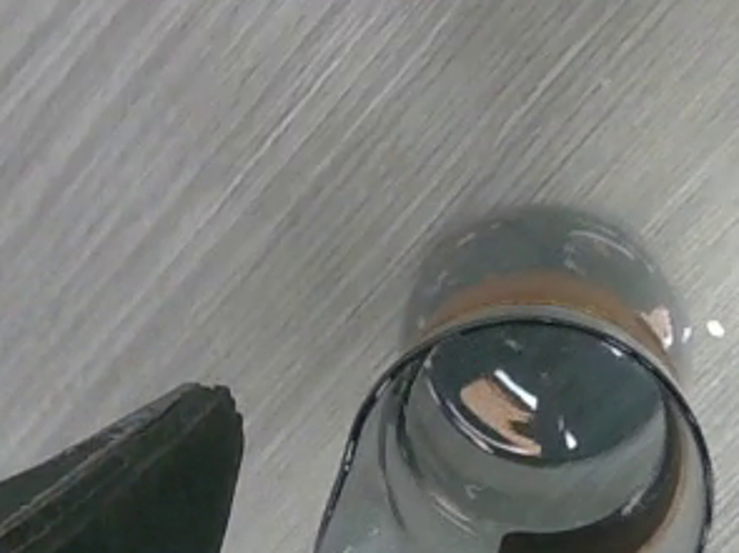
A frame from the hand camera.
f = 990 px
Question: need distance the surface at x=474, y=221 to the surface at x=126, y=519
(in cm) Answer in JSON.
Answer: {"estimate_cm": 20.7}

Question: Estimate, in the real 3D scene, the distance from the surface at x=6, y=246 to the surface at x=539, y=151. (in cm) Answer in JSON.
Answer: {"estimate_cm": 17.5}

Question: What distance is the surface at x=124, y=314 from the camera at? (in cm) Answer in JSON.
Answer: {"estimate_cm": 33.7}

